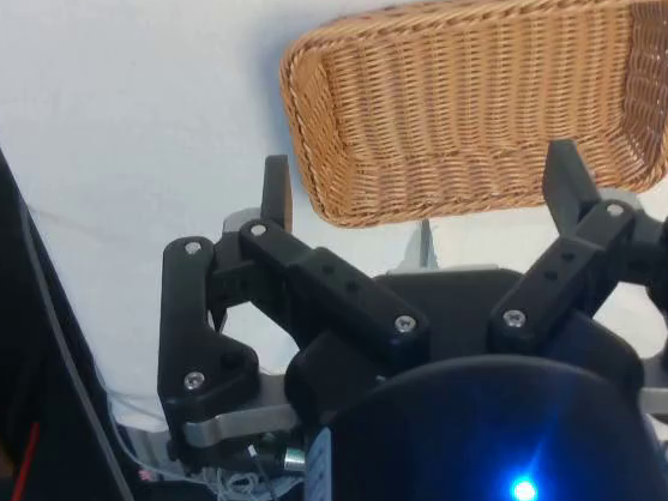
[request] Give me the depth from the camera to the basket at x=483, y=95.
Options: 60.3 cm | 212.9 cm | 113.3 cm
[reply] 60.3 cm
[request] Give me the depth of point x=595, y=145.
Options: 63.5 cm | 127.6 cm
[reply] 63.5 cm
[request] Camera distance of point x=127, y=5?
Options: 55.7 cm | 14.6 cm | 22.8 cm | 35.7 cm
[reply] 55.7 cm
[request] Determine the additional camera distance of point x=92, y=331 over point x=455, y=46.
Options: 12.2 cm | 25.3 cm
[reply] 25.3 cm
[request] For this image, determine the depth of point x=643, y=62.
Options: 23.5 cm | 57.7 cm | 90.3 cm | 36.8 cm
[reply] 57.7 cm
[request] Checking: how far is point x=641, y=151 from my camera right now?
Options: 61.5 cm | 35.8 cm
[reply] 61.5 cm
